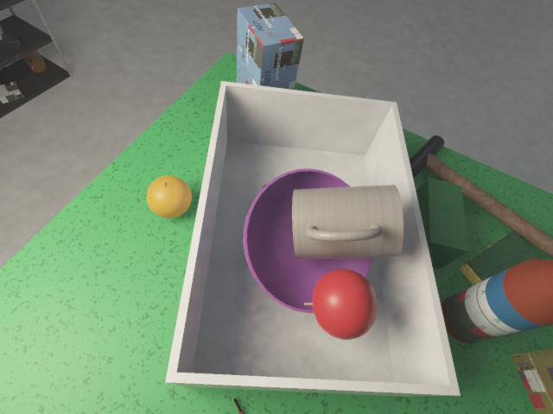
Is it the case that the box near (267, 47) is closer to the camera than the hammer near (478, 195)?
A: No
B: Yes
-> B
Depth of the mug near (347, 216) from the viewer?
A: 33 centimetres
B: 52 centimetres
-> A
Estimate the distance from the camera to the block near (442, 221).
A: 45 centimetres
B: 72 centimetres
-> A
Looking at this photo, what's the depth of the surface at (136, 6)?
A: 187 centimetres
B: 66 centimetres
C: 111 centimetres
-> A
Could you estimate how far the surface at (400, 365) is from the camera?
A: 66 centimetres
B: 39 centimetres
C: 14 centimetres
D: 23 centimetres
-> B
